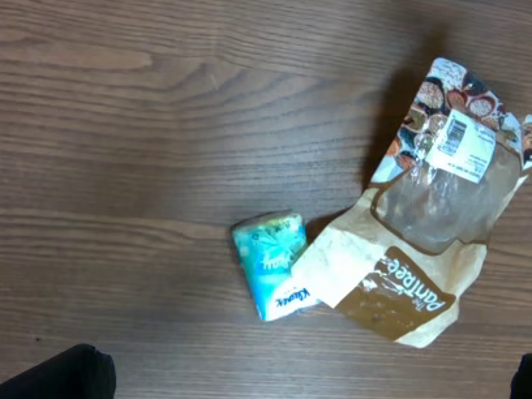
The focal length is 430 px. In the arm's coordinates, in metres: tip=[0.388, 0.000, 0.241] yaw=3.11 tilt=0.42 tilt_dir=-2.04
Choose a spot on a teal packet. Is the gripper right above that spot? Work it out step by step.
Teal packet: pixel (269, 237)
Spot straight below the gripper: (252, 246)
Offset right in the image ≈ 0.012 m
Offset up in the image ≈ 0.005 m
Image right, in the arm's axes = (cos(yaw), sin(yaw)) = (cos(3.11), sin(3.11)) = (-1.000, 0.032)
Image up, in the arm's axes = (-sin(yaw), cos(yaw)) = (-0.032, -1.000)
Move = offset right × image right + offset up × image up = 0.012 × (-1.000, 0.032) + 0.005 × (-0.032, -1.000) = (-0.012, -0.005) m
Goal = tip + move = (0.388, 0.000) + (-0.012, -0.005) = (0.376, -0.005) m
Length of the move = √((-0.012)² + (-0.005)²) = 0.013 m
Lined up (within 0.02 m)? 0.013 < 0.02, so yes
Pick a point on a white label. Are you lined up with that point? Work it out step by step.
White label: pixel (459, 154)
Spot straight below the gripper: (252, 246)
Offset right in the image ≈ 0.141 m
Offset up in the image ≈ 0.067 m
Image right, in the arm's axes = (cos(yaw), sin(yaw)) = (cos(3.11), sin(3.11)) = (-1.000, 0.032)
Image up, in the arm's axes = (-sin(yaw), cos(yaw)) = (-0.032, -1.000)
Move = offset right × image right + offset up × image up = 0.141 × (-1.000, 0.032) + 0.067 × (-0.032, -1.000) = (-0.143, -0.062) m
Goal = tip + move = (0.388, 0.000) + (-0.143, -0.062) = (0.245, -0.062) m
Length of the move = √((-0.143)² + (-0.062)²) = 0.156 m
Lined up (within 0.02 m)? 0.156 ≥ 0.02, so no
